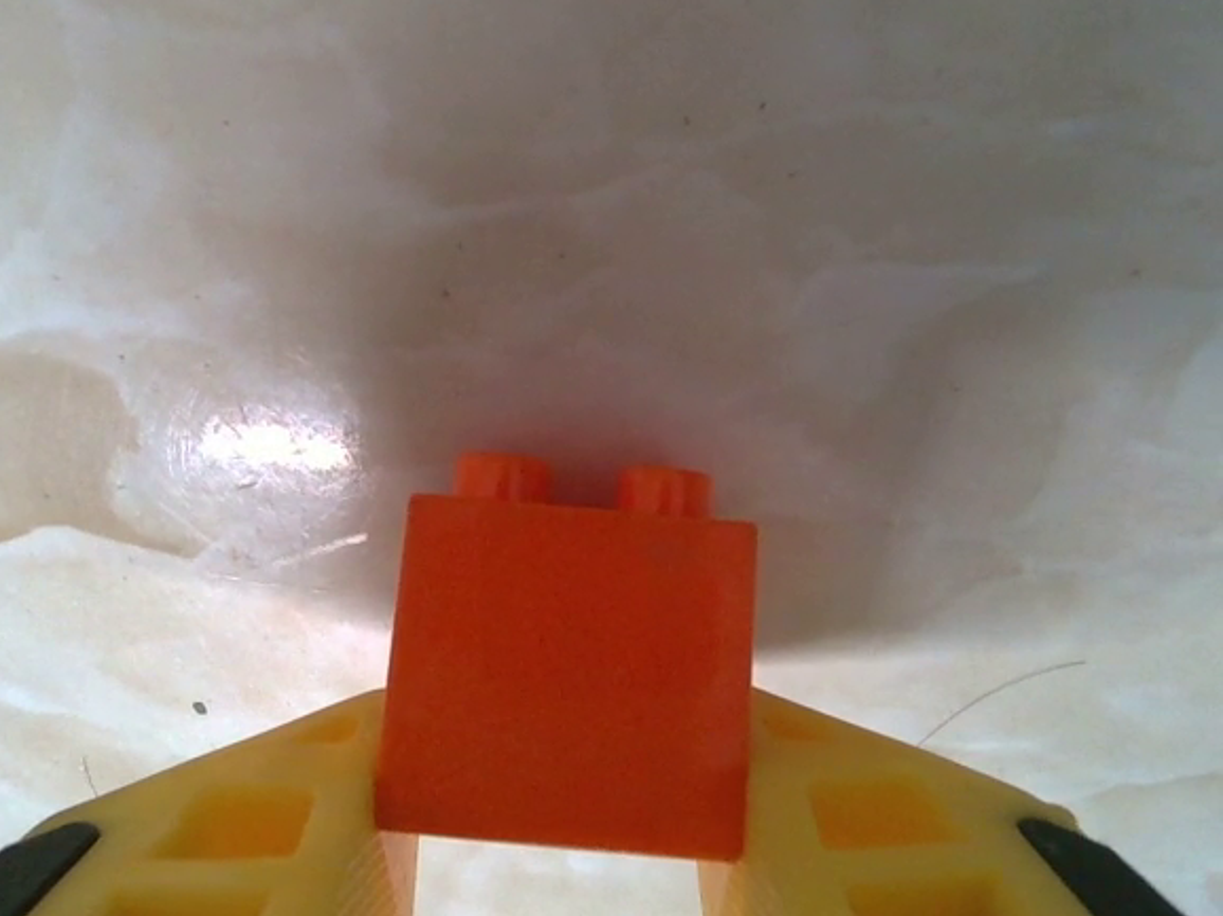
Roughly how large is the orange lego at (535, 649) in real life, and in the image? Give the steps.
True span ≈ 3.1 cm
Edge pixels: (395, 637), (749, 669)
Span in the image = √((749 − 395)² + (669 − 637)²) = 355 px
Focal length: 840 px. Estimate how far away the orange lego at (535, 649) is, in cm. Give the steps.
Depth = focal length × true span / span in the image = 840 × 3.1 / 355 = 7.3 cm
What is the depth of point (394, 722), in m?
0.073
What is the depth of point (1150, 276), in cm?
7.4
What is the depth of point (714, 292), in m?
0.078
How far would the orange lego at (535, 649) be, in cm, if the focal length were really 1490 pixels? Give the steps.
Depth = focal length × true span / span in the image = 1490 × 3.1 / 355 = 13.0 cm
